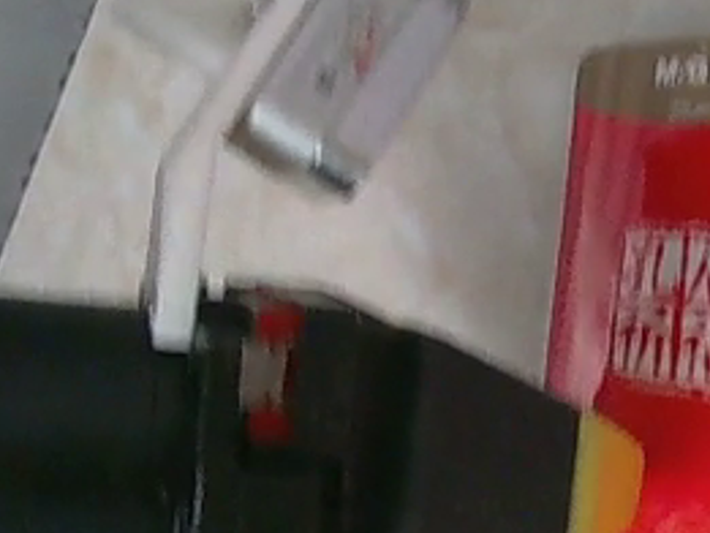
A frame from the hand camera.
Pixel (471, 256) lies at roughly 29.3 cm from the camera.
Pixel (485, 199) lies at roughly 29.1 cm from the camera.
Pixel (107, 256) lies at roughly 44.5 cm from the camera.
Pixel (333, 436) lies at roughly 16.6 cm from the camera.
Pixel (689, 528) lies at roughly 22.8 cm from the camera.
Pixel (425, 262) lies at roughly 30.6 cm from the camera.
